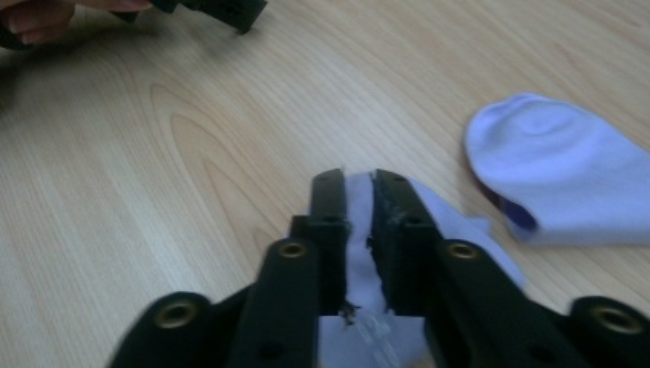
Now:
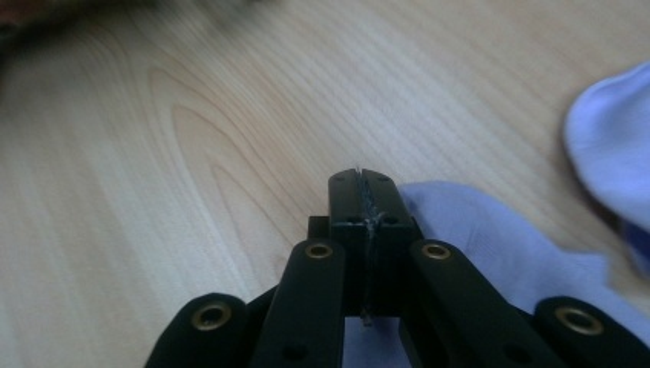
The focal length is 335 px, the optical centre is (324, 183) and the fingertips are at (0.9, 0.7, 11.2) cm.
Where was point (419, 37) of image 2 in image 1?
[366, 70]
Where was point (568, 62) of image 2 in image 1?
[470, 91]
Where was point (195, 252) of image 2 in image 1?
[189, 226]
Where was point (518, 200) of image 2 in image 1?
[435, 187]
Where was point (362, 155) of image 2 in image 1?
[322, 154]
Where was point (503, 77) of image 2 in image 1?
[426, 100]
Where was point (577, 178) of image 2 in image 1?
[471, 169]
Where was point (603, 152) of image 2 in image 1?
[487, 152]
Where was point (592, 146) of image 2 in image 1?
[481, 148]
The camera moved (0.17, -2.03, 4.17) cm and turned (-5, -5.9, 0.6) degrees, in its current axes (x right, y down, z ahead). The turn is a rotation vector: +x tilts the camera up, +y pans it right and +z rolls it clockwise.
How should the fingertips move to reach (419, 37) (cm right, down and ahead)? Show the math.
Same point in image 1: (366, 70)
Lens distortion: small
With the camera's turn undone = (366, 70) rotated by (5, 5.9, -0.6) degrees = (402, 33)
Parallax in x = 402 − 419 = -17 px
Pixels from centre = 402 − 324 = 78 px
Depth = (focal length × move right − pixels from centre × move ahead) ÷ parallax = (335 × 0.17 − 78 × 4.17) ÷ (-17) = (56.95 − 325.26) ÷ (-17) = -268.31 ÷ (-17) = 15.8 cm
Right of the camera = (x − centre x) × depth ÷ focal length = (419 − 324) × 15.8 ÷ 335 = 4.5 cm
Down from the camera = (y − centre y) × depth ÷ focal length = (37 − 183) × 15.8 ÷ 335 = -6.9 cm
Offset = (right, down, depth) − fingertips = (4.5, -6.9, 15.8) − (0.9, 0.7, 11.2) = (3.6, -7.6, 4.6) cm
Would the fingertips close on that exact spot? no
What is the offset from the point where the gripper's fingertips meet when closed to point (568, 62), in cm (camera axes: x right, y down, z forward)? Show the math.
Same point in image 1: (470, 91)
Lens distortion: small
With the camera's turn undone = (470, 91) rotated by (5, 5.9, -0.6) degrees = (517, 51)
Parallax in x = 517 − 568 = -51 px
Pixels from centre = 517 − 324 = 193 px
Depth = (focal length × move right − pixels from centre × move ahead) ÷ parallax = (335 × 0.17 − 193 × 4.17) ÷ (-51) = (56.95 − 804.81) ÷ (-51) = -747.86 ÷ (-51) = 14.7 cm
Right of the camera = (x − centre x) × depth ÷ focal length = (568 − 324) × 14.7 ÷ 335 = 10.7 cm
Down from the camera = (y − centre y) × depth ÷ focal length = (62 − 183) × 14.7 ÷ 335 = -5.3 cm
Offset = (right, down, depth) − fingertips = (10.7, -5.3, 14.7) − (0.9, 0.7, 11.2) = (9.8, -6.0, 3.5) cm
Would the fingertips close on that exact spot? no
